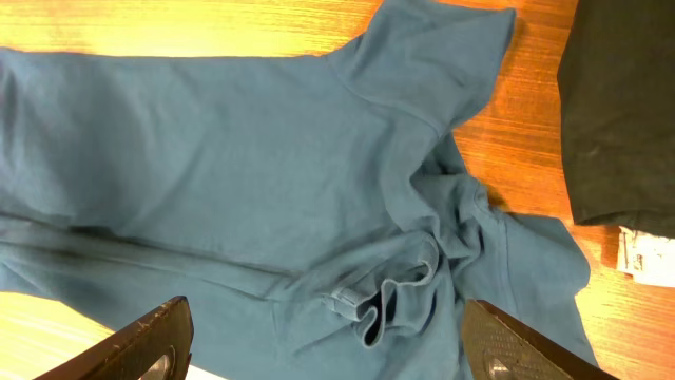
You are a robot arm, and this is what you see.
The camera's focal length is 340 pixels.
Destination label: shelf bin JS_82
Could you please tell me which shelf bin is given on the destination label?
The label gives shelf bin JS_82.
does the spot at x=406, y=285 sit further than 18 inches away from the lens
Answer yes or no.
no
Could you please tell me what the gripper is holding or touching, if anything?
The gripper doesn't appear to be holding anything; there is nothing between its two visible fingers but a view of the fabric beyond.
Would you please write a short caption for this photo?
A crumpled blue-grey garment lies spread out on a wooden surface, with two dark gripper fingers in the foreground.
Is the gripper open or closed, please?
It is open.
